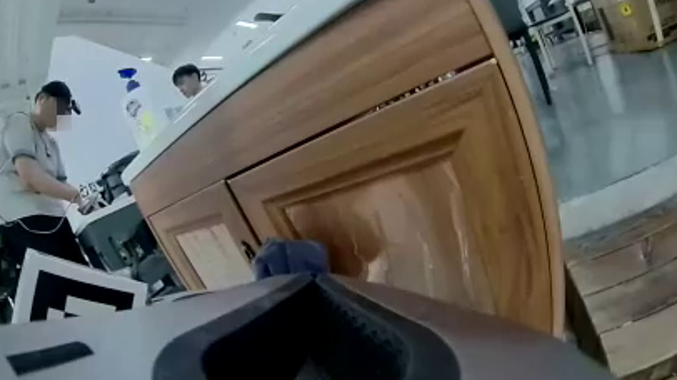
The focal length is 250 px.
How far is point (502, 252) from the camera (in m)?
0.16
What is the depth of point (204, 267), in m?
0.39
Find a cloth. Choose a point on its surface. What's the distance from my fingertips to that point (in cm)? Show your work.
Where the fingertips would meet: pixel (303, 273), depth ≈ 10.7 cm
Cloth: pixel (280, 257), depth ≈ 21.4 cm
Forward = object depth - fingertip depth = 21.4 - 10.7 = 10.7 cm
Right of the fingertips ≈ -2.7 cm
Down from the fingertips ≈ 3.9 cm
Straight-line distance = sqrt(forward^2 + right^2 + down^2) = sqrt(10.7^2 + (-2.7)^2 + 3.9^2) = 11.7 cm
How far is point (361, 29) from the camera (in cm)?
16.6
